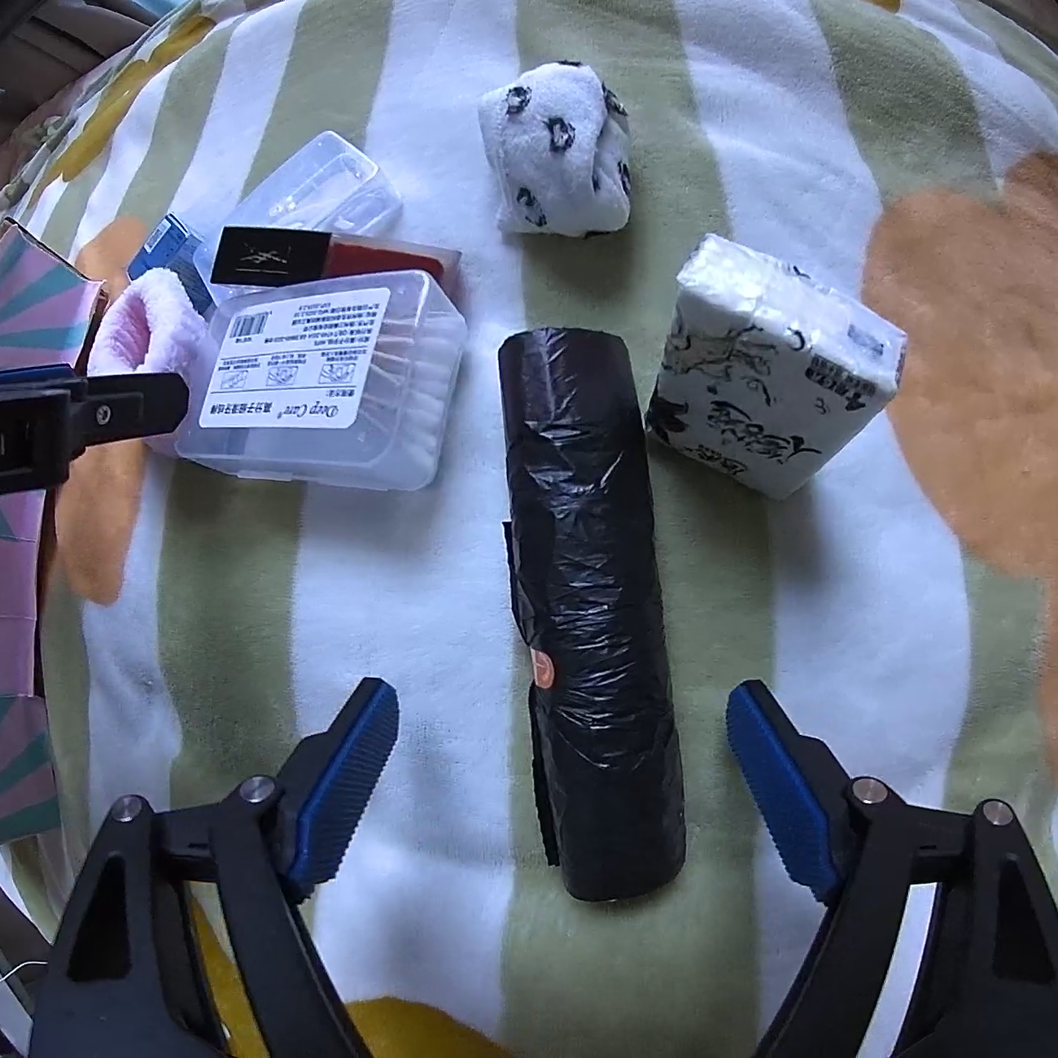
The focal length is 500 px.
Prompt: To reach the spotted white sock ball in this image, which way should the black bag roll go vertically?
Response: up

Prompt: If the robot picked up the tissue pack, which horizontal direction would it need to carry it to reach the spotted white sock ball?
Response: left

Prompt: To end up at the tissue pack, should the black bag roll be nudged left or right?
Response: right

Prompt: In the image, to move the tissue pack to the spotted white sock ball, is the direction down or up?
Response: up

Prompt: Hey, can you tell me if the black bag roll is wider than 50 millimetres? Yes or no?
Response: no

